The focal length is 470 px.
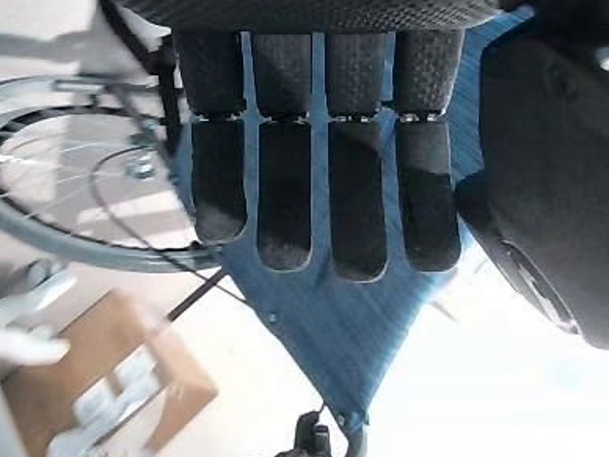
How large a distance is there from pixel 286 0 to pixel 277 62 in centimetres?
5.6

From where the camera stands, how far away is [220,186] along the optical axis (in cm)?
13.6

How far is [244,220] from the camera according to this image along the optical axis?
138 millimetres

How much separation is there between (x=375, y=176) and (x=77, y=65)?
33.16 inches

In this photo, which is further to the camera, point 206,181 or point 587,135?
point 206,181

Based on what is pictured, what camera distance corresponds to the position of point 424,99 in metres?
0.130

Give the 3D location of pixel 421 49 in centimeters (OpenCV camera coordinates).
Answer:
(3.0, -4.6, 11.9)

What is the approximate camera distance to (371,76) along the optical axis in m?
0.128

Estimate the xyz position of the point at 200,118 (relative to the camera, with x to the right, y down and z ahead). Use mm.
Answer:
(-30, -32, 137)

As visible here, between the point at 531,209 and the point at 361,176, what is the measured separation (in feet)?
0.211

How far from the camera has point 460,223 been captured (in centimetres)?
13.7

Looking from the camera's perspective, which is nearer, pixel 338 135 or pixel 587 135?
pixel 587 135

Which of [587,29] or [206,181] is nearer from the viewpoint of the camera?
[587,29]

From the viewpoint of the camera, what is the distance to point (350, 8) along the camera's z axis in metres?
0.073

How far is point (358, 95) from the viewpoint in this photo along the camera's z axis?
5.18 inches

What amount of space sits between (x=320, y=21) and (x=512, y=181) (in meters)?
0.044

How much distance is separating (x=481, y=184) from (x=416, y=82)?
0.034 metres

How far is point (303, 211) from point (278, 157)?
1.8 centimetres

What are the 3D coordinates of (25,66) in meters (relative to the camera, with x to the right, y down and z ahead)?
(-0.448, -0.263, 0.781)

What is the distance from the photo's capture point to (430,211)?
0.134 meters

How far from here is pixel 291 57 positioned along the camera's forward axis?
121 mm
